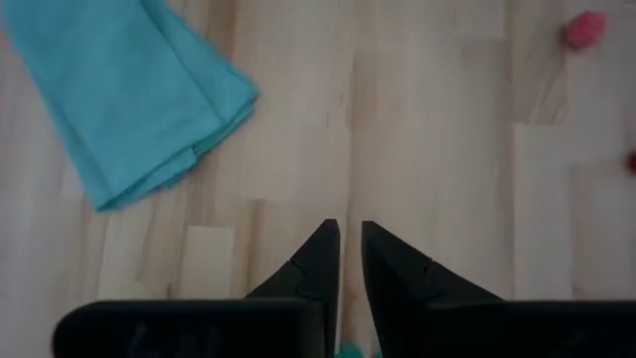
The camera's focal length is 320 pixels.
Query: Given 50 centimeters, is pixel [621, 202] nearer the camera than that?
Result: Yes
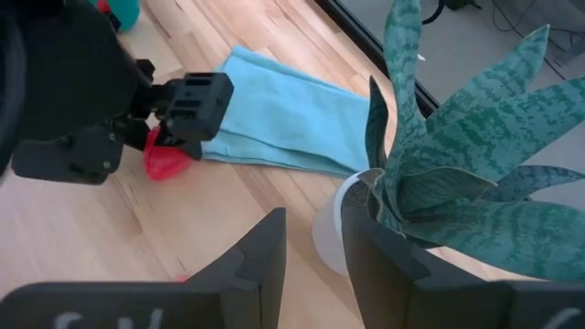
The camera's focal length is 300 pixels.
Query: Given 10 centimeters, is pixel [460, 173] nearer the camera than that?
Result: No
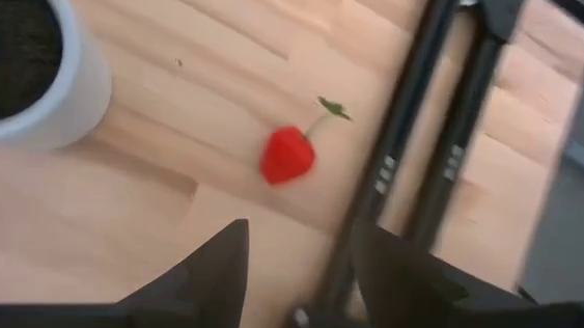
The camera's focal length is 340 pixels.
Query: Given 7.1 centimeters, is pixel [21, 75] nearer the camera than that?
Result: No
